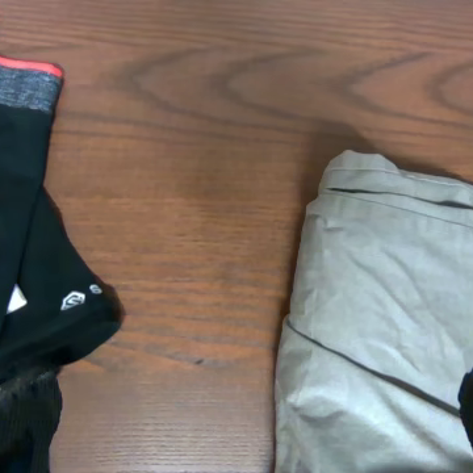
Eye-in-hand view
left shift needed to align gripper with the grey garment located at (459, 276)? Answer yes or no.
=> no
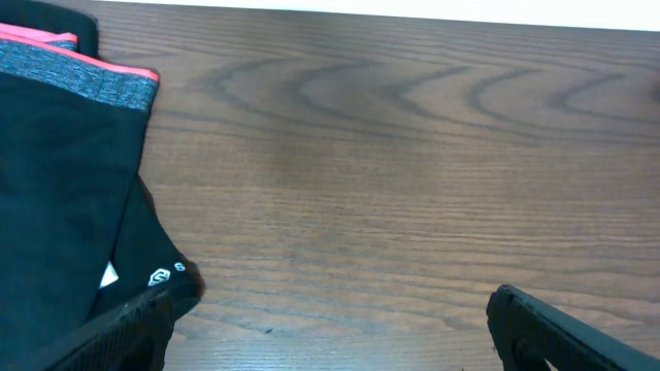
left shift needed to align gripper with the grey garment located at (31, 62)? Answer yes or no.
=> yes
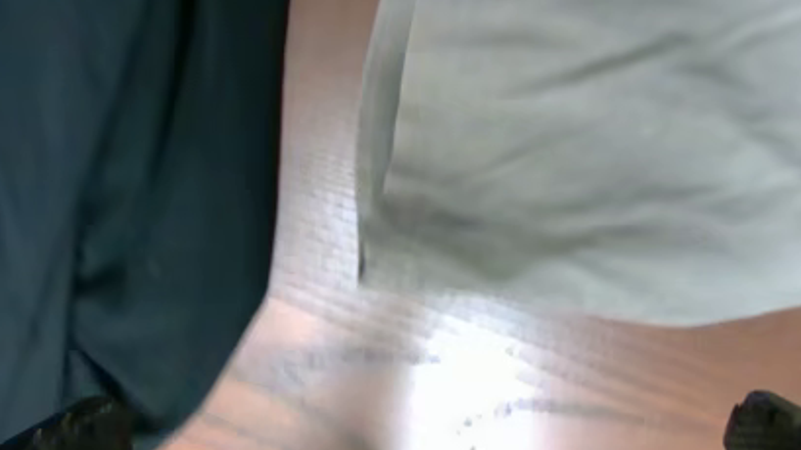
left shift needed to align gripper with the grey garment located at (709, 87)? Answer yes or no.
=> no
